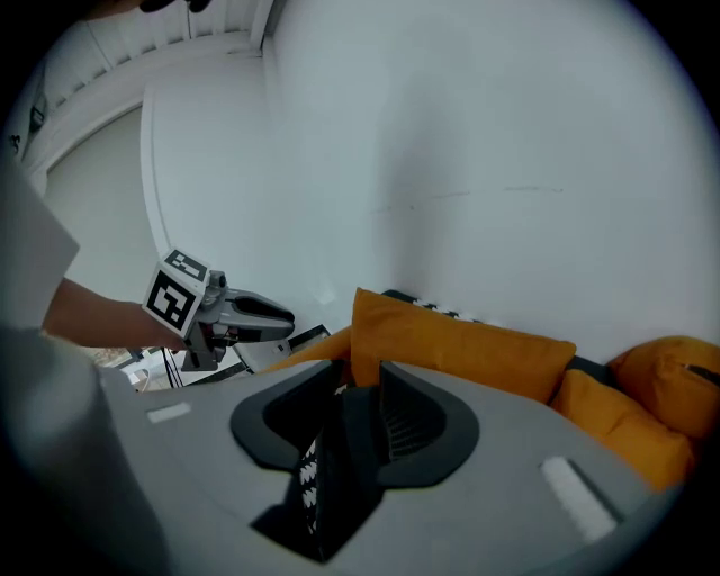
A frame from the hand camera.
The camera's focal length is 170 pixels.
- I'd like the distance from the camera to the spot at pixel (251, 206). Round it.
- 1.01 m
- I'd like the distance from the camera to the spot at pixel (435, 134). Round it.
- 0.28 m
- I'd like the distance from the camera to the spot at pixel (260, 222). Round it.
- 1.07 m
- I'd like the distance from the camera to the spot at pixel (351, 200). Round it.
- 0.64 m
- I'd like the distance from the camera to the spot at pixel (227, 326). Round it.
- 0.18 m
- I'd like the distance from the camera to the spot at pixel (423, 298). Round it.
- 0.52 m
